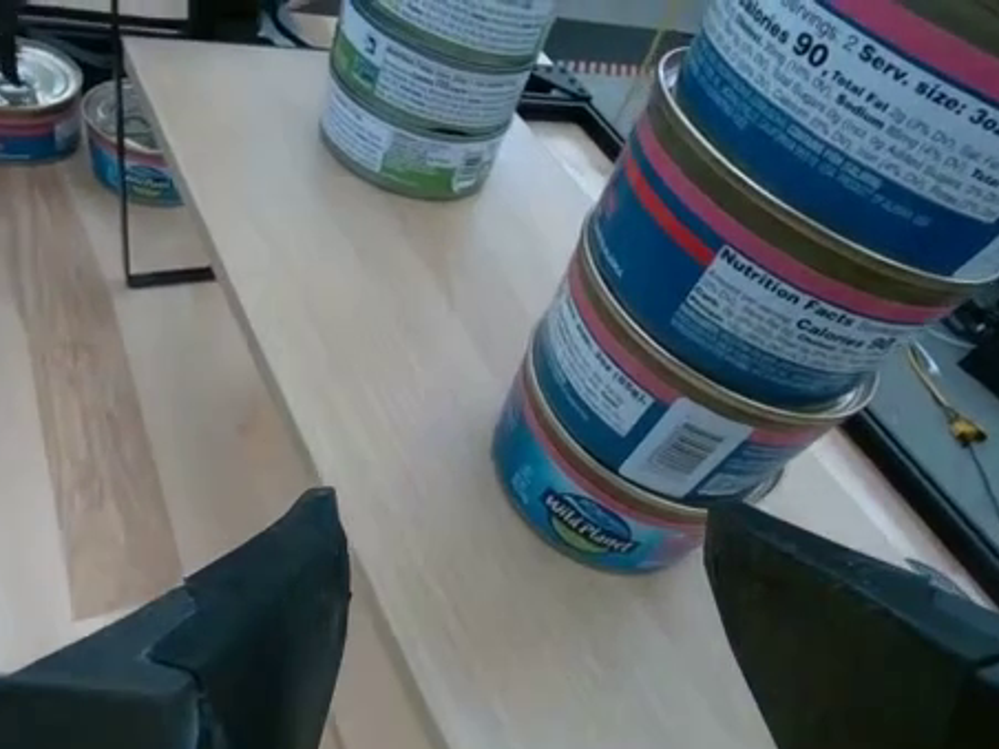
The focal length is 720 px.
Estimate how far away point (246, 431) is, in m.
0.39
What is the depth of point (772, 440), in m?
0.17
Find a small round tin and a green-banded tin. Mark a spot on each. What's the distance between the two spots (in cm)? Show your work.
Small round tin: at (628, 531), depth ≈ 20.0 cm
Green-banded tin: at (423, 164), depth ≈ 30.6 cm
Difference across the image ≈ 15.2 cm
Depth difference = 30.6 - 20.0 = 10.6 cm
Straight-line distance = √(difference across the image² + depth difference²) = √(15.2² + 10.6²) = 18.5 cm
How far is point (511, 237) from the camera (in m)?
0.32
